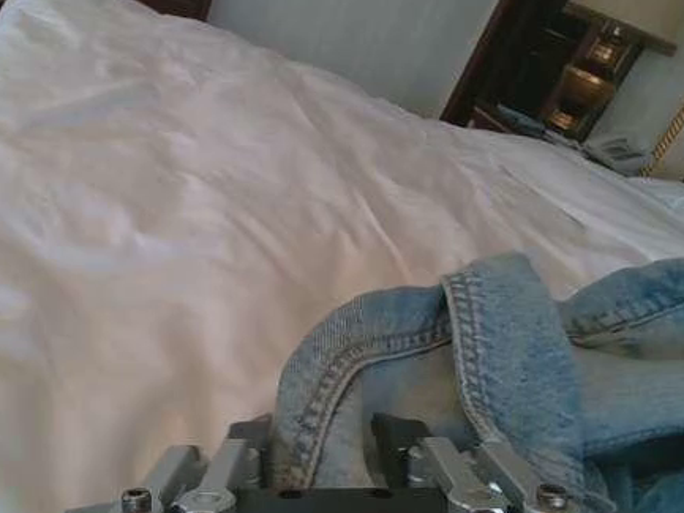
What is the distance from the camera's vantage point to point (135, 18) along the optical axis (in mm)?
1146

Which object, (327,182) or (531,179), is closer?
(327,182)

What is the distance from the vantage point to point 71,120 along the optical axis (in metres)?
0.617

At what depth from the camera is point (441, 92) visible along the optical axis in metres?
3.824

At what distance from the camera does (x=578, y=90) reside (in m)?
2.526

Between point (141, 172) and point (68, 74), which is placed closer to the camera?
point (141, 172)

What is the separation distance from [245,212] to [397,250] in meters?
0.179

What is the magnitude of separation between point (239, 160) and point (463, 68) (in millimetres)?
3320

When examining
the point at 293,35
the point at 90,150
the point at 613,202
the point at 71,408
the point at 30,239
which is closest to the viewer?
the point at 71,408

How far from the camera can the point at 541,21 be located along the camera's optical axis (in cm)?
358.8

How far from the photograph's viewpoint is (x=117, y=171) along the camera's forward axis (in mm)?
547

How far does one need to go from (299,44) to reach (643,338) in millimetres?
3324

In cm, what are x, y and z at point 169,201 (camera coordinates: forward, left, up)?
(53.6, 15.0, 4.8)

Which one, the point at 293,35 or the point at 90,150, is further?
the point at 293,35

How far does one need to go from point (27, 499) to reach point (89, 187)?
0.990 ft

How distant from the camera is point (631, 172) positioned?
225.5 centimetres

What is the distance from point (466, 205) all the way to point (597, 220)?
13.95 inches

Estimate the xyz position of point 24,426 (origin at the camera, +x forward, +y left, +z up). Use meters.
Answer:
(0.271, 0.146, -0.078)

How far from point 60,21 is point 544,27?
323.5 centimetres

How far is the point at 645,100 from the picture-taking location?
101.42 inches

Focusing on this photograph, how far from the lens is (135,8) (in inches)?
47.47

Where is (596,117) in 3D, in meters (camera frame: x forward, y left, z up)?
(2.695, -1.043, 0.570)

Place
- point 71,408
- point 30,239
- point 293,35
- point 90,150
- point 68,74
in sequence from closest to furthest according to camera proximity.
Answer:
point 71,408, point 30,239, point 90,150, point 68,74, point 293,35
